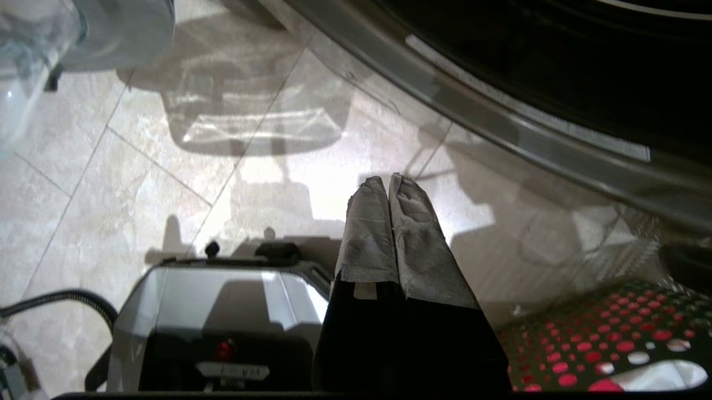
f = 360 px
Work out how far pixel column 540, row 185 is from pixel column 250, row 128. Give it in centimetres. Approx. 58 centimeters.
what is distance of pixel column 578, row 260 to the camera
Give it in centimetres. Approx. 67 centimeters.
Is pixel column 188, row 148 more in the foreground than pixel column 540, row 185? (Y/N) N.
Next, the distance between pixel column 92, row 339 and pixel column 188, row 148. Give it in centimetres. Approx. 59 centimeters.
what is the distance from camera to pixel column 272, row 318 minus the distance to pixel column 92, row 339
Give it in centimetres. Approx. -40 centimeters.
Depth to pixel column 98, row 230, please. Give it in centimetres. Approx. 87 centimeters.
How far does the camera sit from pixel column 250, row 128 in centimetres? Approx. 76 centimeters.
